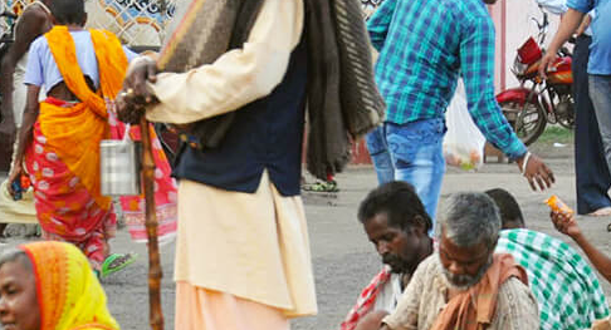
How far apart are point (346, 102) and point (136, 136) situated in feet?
1.98

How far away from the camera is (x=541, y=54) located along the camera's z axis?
69.9ft

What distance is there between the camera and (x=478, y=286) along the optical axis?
20.0 feet

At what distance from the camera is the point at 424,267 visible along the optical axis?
633 centimetres

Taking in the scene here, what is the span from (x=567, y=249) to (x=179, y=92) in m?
2.54

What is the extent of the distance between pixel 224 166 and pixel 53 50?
452 cm

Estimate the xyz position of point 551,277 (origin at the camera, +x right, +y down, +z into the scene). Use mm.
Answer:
(819, 377, 6995)

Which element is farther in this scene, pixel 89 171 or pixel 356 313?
pixel 89 171

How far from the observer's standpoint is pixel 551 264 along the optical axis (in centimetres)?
700

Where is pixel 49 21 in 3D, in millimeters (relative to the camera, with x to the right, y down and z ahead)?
(-1403, -786, 11488)

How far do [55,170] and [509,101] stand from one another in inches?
468

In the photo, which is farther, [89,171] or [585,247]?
[89,171]

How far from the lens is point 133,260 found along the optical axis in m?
10.8

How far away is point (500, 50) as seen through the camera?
25280 millimetres

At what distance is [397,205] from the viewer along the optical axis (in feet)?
21.4

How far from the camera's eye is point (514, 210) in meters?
7.37

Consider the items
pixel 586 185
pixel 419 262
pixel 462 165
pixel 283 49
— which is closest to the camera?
pixel 283 49

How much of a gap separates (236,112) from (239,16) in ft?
0.75

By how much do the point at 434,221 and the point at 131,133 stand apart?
11.3ft

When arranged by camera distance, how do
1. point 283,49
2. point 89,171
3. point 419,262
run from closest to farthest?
point 283,49, point 419,262, point 89,171

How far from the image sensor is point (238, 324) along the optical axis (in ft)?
16.2

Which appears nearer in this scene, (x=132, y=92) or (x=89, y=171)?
(x=132, y=92)

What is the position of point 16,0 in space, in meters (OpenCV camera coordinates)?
(-2.22, -1.27, 16.10)
